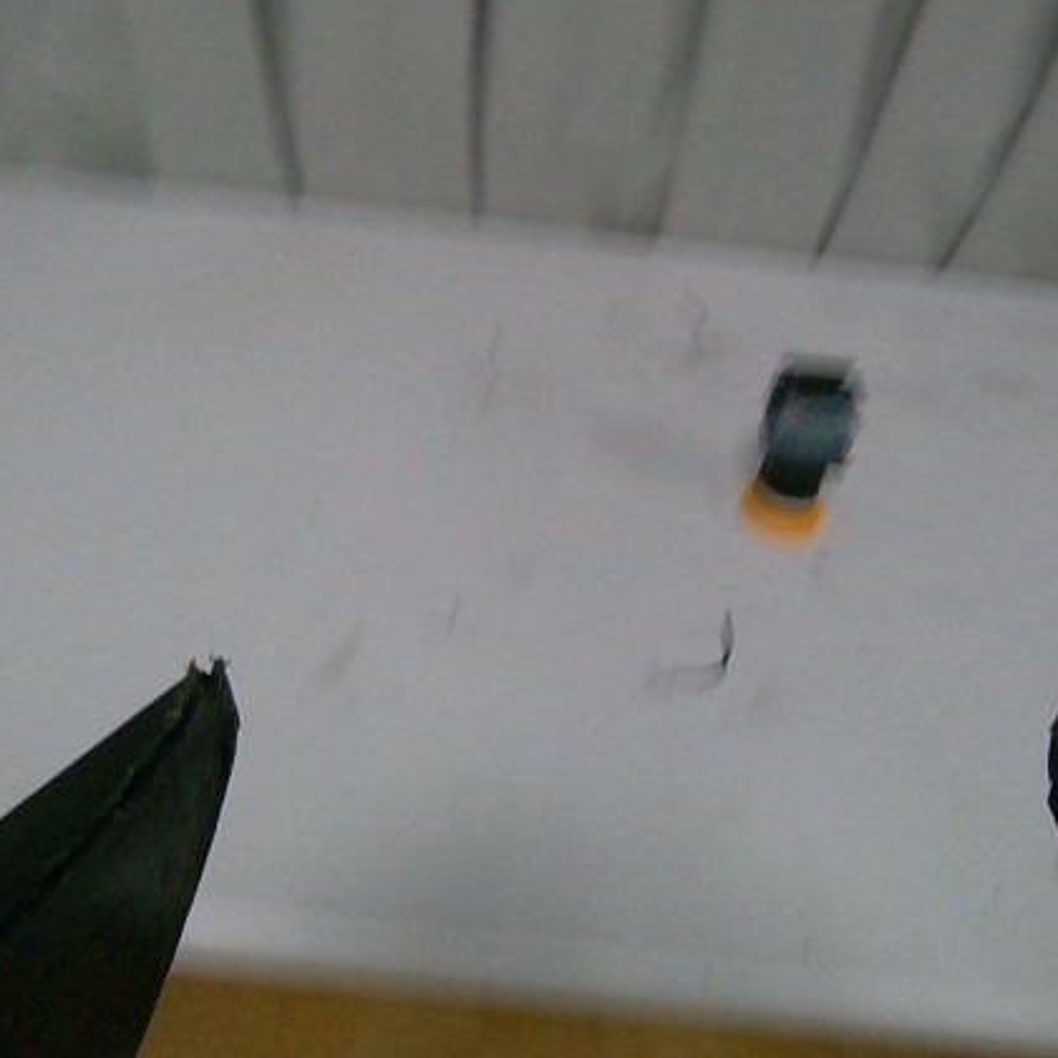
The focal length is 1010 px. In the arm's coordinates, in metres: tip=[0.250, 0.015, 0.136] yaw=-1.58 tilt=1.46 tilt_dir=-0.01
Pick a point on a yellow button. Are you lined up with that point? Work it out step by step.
Yellow button: at (782, 517)
Going straight down, the gripper lands: below the picture
Offset right in the picture ≈ 0.118 m
Offset up in the picture ≈ 0.288 m
Picture right, in the arm's axes = (cos(yaw), sin(yaw)) = (cos(-1.58), sin(-1.58)) = (-0.009, -1.000)
Picture up, in the arm's axes = (-sin(yaw), cos(yaw)) = (1.000, -0.009)
Move = offset right * picture right + offset up * picture up = 0.118 * (-0.009, -1.000) + 0.288 * (1.000, -0.009) = (0.287, -0.121) m
New position = tip + move = (0.250, 0.015) + (0.287, -0.121) = (0.537, -0.106) m
Length of the move = sqrt(0.287^2 + (-0.121)^2) = 0.311 m
Lined up (within 0.02 m)? 0.311 >= 0.02, so no
